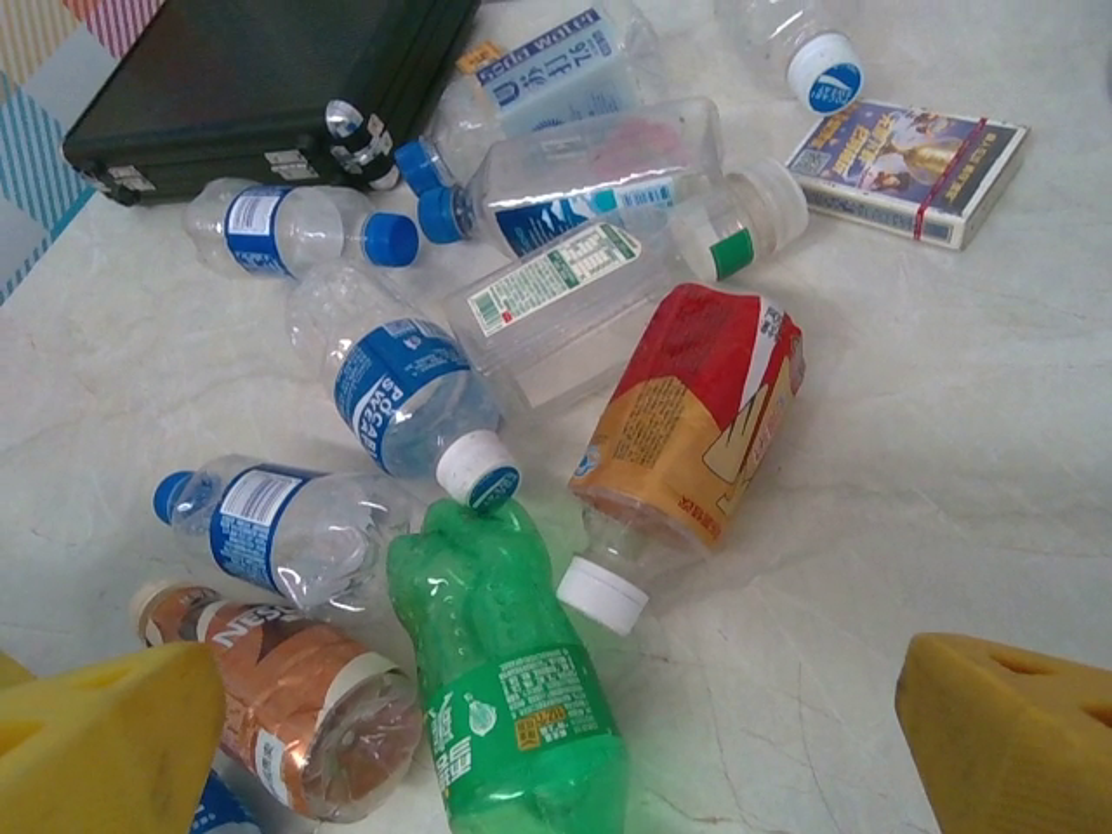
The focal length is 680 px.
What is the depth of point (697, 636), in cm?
25.7
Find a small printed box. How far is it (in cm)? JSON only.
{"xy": [895, 148], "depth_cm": 31.2}
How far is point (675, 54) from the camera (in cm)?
42.8
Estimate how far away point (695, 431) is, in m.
0.235
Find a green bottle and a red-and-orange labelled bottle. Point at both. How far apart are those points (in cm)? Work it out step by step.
Green bottle: pixel (513, 678), depth ≈ 21.4 cm
Red-and-orange labelled bottle: pixel (694, 407), depth ≈ 23.8 cm
Difference across the image ≈ 10.5 cm
Depth difference = 23.8 - 21.4 = 2.4 cm
Distance = √(difference across the image² + depth difference²) = √(10.5² + 2.4²) = 10.8 cm
